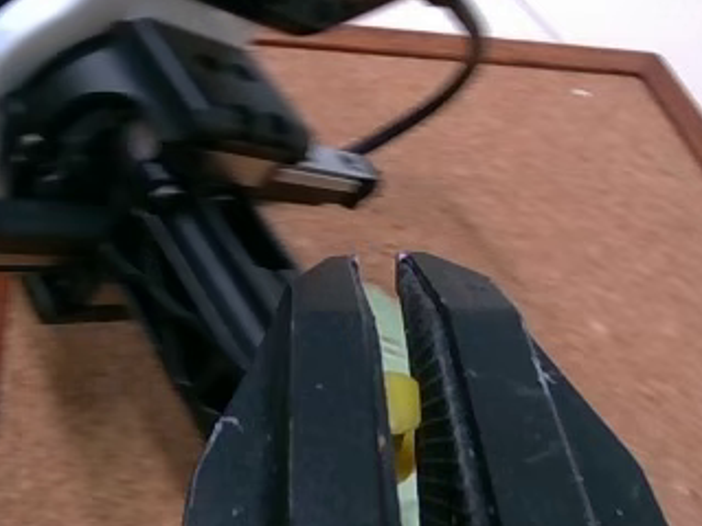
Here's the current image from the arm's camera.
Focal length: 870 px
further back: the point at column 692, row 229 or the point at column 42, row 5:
The point at column 692, row 229.
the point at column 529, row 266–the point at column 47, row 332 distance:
15.0 centimetres.
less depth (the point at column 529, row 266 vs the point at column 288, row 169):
The point at column 288, row 169.
